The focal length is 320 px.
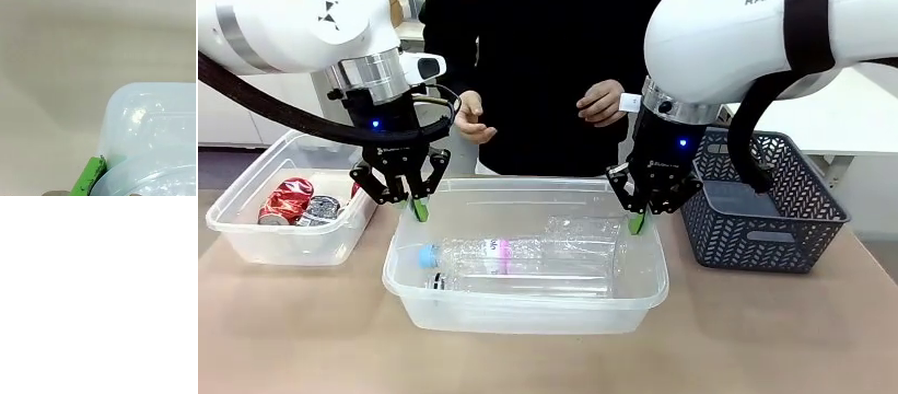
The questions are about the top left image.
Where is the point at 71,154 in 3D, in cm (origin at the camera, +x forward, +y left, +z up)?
(34.2, 2.7, -6.0)

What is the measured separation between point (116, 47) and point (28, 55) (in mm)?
79

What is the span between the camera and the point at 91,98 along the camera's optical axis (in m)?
0.311

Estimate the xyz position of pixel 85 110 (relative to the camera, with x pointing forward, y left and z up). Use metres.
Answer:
(0.317, 0.012, -0.012)

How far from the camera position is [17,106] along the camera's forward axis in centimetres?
30.4

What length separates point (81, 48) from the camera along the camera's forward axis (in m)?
0.285

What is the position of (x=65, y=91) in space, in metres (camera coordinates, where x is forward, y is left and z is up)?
(0.303, 0.030, 0.006)

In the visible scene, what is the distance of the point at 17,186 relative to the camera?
1.164 feet

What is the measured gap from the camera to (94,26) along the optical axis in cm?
27.6

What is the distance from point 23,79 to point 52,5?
7.4cm

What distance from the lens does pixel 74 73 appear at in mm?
296

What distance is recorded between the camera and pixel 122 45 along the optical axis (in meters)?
0.288

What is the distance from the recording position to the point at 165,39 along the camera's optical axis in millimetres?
291

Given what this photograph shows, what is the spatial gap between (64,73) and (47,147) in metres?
0.086

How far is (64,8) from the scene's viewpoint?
265mm
